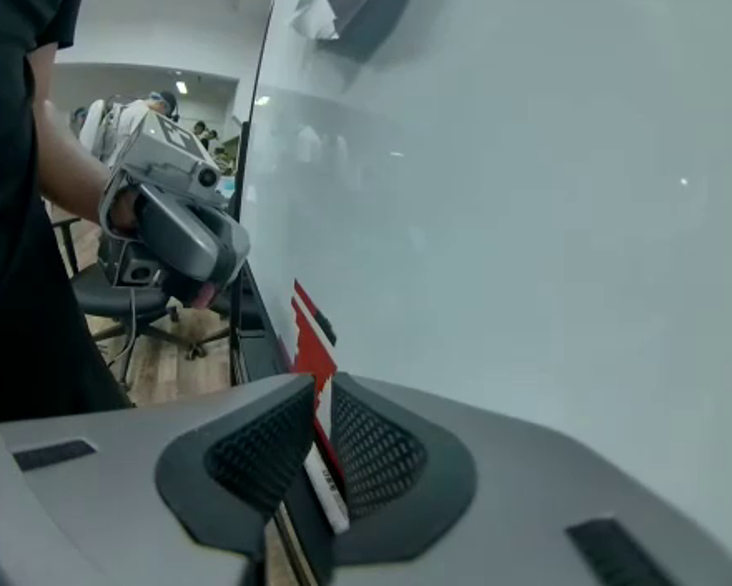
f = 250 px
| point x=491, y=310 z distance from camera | 9cm |
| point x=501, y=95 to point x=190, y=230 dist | 17cm |
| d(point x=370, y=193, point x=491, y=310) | 9cm |
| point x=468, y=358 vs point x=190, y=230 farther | Point x=190, y=230 |
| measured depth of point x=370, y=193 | 14cm |
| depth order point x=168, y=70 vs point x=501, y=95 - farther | Point x=168, y=70 |
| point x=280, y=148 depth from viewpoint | 29cm |
